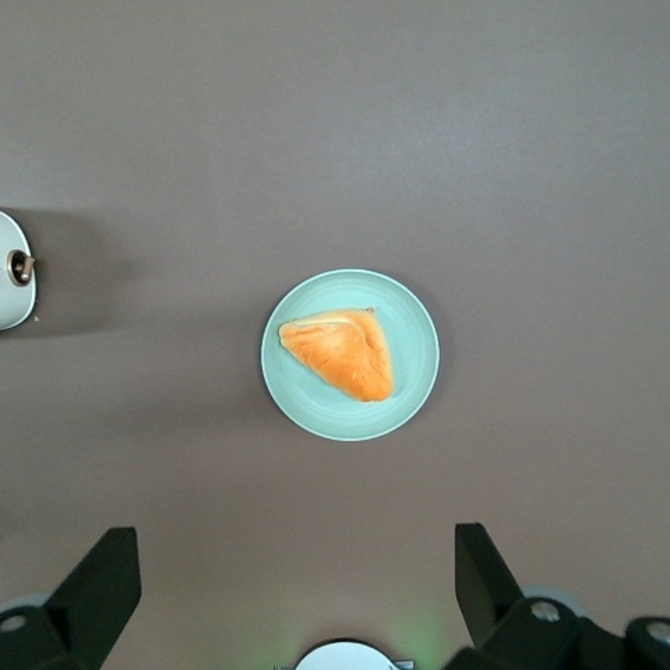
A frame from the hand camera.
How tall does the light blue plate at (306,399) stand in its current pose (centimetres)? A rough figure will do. 2 cm
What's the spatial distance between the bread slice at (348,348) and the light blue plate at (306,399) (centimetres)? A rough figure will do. 9 cm
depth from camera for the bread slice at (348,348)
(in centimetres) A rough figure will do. 58 cm
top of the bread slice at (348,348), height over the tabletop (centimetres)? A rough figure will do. 5 cm
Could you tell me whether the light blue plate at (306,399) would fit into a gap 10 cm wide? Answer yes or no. No
